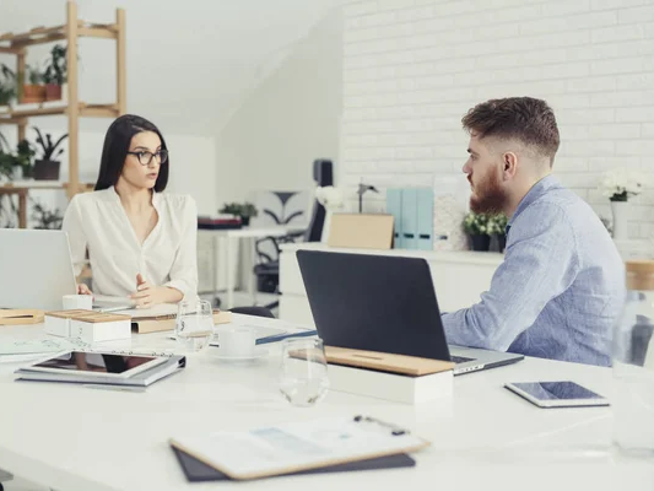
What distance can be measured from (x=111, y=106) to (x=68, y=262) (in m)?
3.30

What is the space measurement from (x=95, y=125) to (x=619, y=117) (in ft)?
18.5

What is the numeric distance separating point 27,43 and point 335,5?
341 cm

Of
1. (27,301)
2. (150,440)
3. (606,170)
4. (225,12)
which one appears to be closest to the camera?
(150,440)

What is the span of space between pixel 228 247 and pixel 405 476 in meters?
6.31

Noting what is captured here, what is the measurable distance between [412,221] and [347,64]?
1.12 meters

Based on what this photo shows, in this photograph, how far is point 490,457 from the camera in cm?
134

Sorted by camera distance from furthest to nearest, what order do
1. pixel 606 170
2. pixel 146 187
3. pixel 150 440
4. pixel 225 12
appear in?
pixel 225 12, pixel 606 170, pixel 146 187, pixel 150 440

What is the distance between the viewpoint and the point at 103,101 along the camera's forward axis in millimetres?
8603

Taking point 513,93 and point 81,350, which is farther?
point 513,93

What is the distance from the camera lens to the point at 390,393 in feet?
5.51

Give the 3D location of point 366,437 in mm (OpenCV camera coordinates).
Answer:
(57, 281, 1366)

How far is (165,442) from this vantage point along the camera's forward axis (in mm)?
1414

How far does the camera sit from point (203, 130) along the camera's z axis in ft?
32.5

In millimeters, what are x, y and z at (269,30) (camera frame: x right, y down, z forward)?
(-551, -2057, 8907)

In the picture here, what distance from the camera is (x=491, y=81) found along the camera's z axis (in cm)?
480

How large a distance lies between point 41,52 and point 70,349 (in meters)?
6.07

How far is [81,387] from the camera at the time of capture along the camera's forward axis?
1802mm

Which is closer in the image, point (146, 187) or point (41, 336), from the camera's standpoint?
point (41, 336)

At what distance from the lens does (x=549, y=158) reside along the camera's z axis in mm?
2511

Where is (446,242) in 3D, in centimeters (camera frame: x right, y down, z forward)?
(61, -2, 478)

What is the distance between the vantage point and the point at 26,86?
613 centimetres
